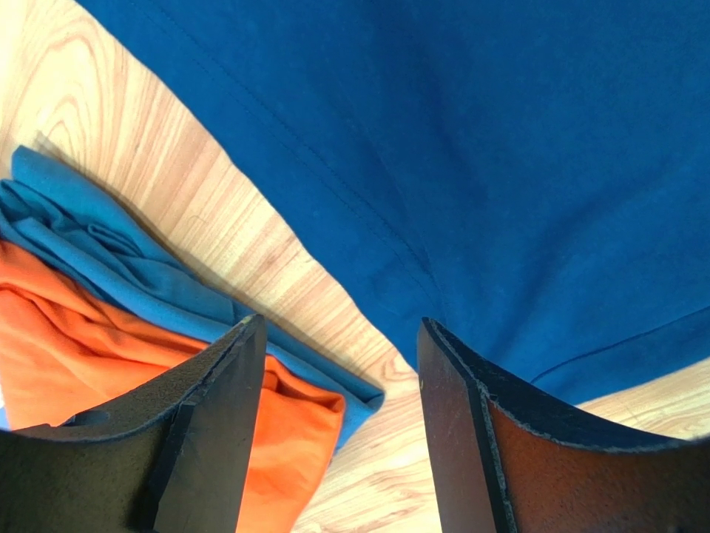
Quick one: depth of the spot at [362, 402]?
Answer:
About 9.5 inches.
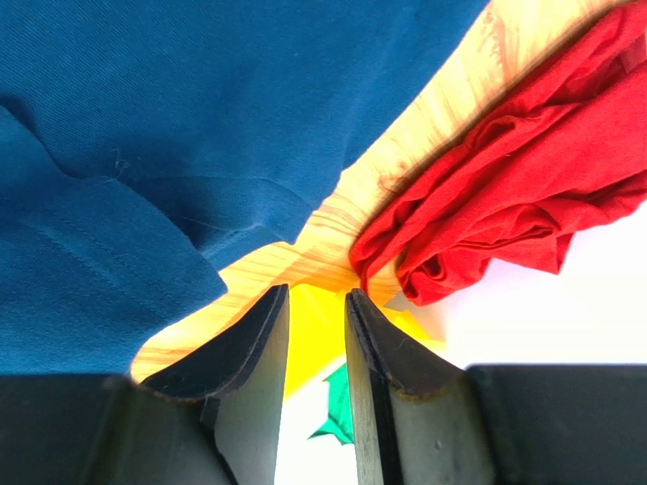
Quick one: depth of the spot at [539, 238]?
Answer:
About 12.1 inches.
